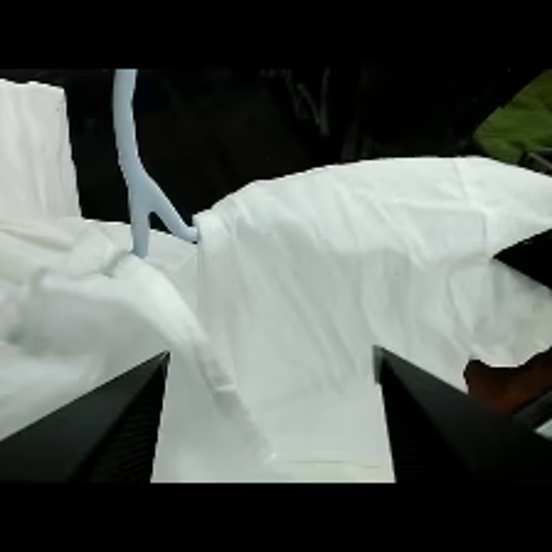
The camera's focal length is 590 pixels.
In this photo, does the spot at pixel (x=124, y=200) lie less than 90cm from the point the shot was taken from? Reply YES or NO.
YES
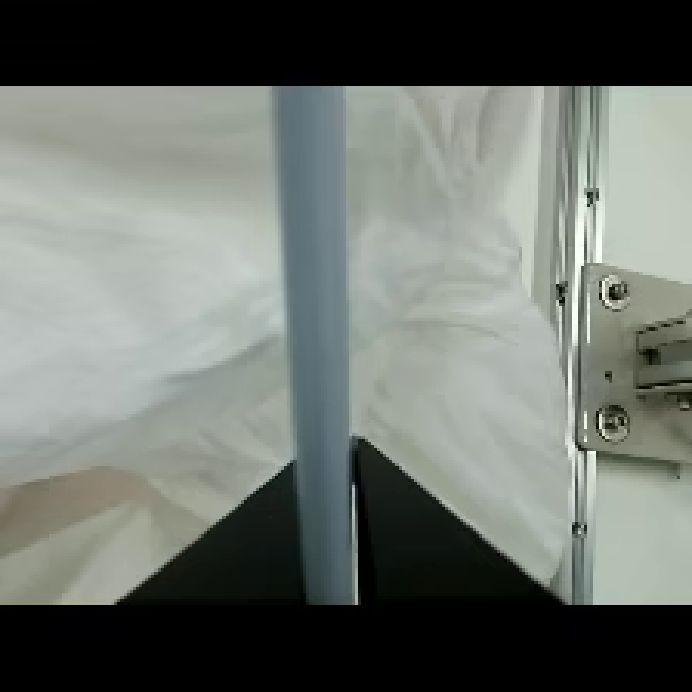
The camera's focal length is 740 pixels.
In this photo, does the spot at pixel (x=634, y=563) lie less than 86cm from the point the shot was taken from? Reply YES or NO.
YES
